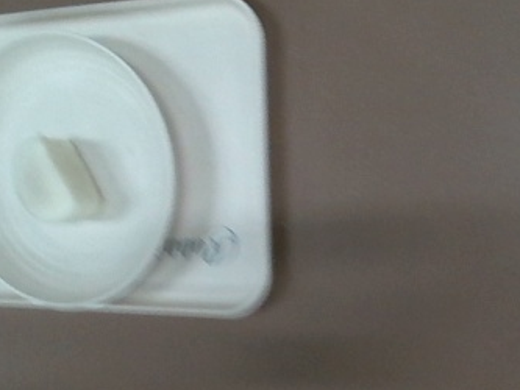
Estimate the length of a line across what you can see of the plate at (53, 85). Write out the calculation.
Physical size ≈ 20.4 cm
Edges: (62, 33), (62, 304)
Apparent size = 304 - 33 = 271 px
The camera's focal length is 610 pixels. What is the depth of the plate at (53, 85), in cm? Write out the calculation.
Depth = focal length · physical size / apparent size = 610 · 20.4 / 271 = 45.9 cm
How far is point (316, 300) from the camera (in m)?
0.418
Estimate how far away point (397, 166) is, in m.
0.389
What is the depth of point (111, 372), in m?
0.476
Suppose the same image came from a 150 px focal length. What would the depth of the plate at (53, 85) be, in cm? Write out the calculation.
Depth = focal length · physical size / apparent size = 150 · 20.4 / 271 = 11.3 cm
